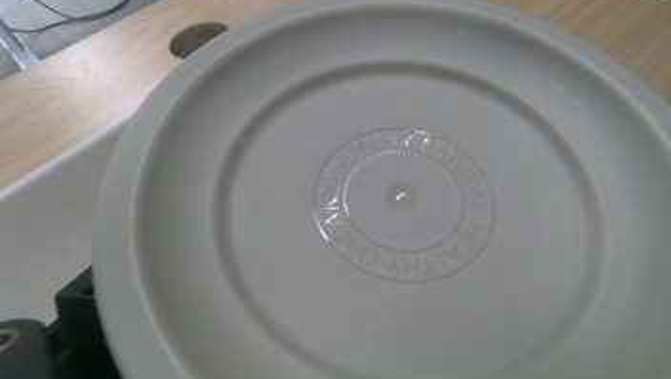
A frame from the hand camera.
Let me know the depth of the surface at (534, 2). ~31.5 centimetres
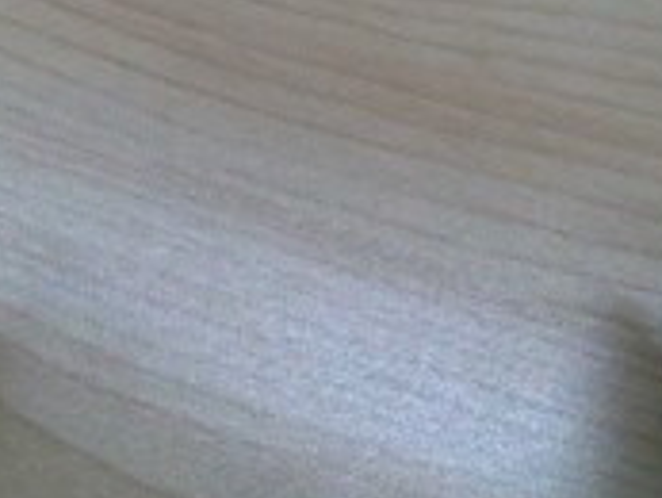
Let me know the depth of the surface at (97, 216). ~10.8 centimetres
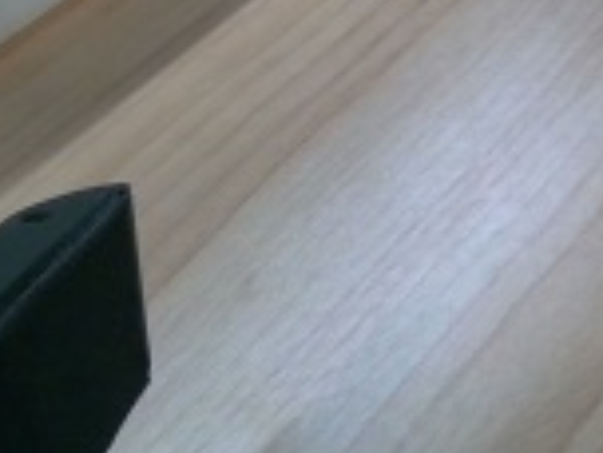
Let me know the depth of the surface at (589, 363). ~13.2 centimetres
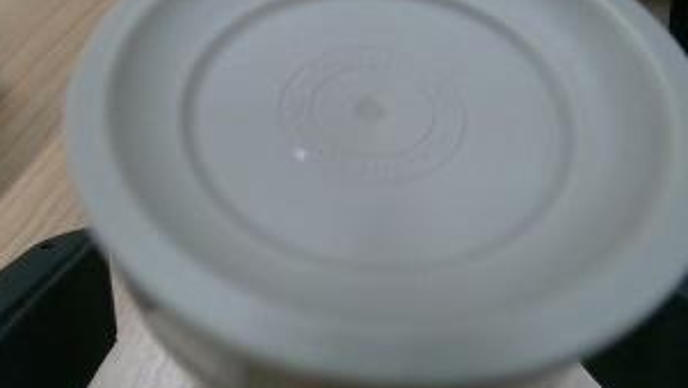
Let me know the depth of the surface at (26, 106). ~17.3 centimetres
